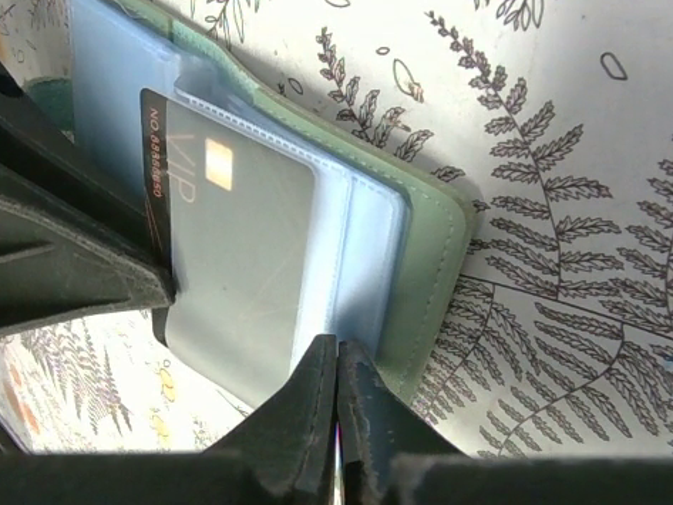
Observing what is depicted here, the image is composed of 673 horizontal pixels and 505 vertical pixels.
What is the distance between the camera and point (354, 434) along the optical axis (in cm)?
8.6

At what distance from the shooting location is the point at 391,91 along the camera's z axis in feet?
0.402

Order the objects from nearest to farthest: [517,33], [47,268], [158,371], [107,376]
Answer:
[517,33]
[47,268]
[158,371]
[107,376]

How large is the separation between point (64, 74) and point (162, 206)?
9.5 cm

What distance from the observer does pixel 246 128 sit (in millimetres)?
138

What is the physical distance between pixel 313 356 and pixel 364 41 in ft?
0.209

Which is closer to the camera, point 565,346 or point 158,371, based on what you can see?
point 565,346

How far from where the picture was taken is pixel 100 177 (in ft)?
0.603

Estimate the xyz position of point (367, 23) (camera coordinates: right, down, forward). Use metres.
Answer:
(0.006, -0.045, 0.121)

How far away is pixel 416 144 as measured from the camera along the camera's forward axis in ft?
0.401

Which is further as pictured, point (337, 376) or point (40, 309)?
point (40, 309)

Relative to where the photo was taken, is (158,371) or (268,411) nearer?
(268,411)

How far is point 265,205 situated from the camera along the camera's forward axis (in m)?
0.143

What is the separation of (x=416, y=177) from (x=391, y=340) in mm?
39

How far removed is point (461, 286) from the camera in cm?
12.6

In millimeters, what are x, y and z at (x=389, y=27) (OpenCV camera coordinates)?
(10, -43, 118)

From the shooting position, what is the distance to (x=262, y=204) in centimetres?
14.4

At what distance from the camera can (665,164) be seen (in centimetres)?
9.0

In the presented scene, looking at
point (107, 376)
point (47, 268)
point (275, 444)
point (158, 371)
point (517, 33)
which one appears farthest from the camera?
point (107, 376)

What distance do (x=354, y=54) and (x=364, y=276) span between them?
0.046m

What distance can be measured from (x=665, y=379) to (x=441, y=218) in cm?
4.8

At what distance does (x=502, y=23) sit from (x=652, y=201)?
3.7 cm

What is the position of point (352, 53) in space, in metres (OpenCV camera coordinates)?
(0.003, -0.040, 0.126)
